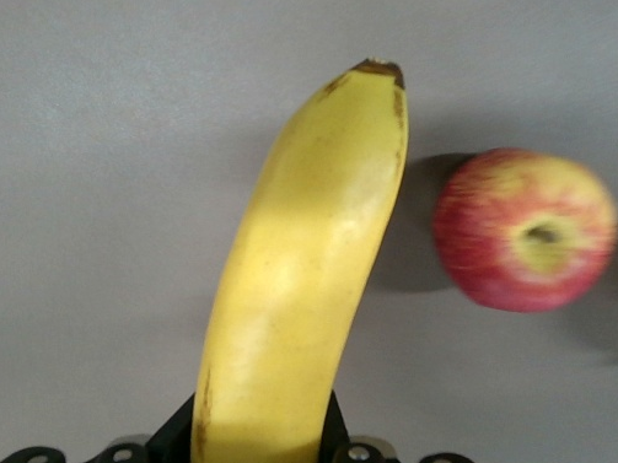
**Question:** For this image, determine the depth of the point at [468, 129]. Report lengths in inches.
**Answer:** Maybe 9.9 inches.

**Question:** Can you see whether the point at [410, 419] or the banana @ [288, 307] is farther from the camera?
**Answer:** I'd go with the point at [410, 419].

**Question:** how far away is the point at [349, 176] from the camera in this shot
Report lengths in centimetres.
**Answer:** About 11.9 centimetres.

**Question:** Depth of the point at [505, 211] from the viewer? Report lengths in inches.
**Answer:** 7.7 inches, roughly.

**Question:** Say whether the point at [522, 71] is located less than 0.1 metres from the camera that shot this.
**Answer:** No.

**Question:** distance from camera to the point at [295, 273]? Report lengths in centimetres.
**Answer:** Looks like 11.7 centimetres.

